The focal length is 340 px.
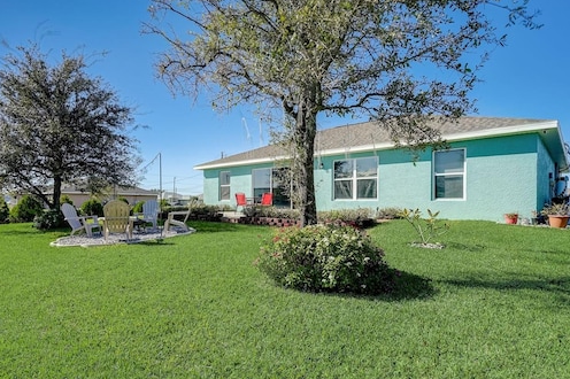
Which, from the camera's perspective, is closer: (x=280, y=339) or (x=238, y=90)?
(x=280, y=339)

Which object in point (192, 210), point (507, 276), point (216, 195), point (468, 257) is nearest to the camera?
point (507, 276)

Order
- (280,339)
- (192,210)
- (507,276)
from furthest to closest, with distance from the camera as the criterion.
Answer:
(192,210) > (507,276) > (280,339)

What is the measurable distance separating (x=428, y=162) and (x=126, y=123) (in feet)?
39.0

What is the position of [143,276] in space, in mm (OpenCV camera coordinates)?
(-2433, 1486, 5484)

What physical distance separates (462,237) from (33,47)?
15612 mm

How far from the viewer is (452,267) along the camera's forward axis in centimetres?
657

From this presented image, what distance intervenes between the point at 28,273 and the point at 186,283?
302 centimetres

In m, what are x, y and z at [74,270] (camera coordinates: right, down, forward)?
(-3.87, 1.49, 5.79)

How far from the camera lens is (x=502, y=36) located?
18.9ft

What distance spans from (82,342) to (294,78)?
4240 mm

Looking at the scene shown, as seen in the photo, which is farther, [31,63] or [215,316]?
[31,63]

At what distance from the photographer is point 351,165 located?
15.0 m

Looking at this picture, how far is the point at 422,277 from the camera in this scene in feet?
19.1

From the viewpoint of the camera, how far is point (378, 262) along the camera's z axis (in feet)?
17.5

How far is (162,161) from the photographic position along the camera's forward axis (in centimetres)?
2832

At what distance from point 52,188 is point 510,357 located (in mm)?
15714

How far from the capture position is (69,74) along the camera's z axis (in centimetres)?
1198

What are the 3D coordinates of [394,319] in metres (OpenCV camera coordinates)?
(1.27, 1.54, 4.00)

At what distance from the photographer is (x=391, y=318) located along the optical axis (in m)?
4.04

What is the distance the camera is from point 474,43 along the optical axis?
5.82 metres

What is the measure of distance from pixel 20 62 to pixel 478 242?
15789mm

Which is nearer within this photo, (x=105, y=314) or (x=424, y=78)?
(x=105, y=314)
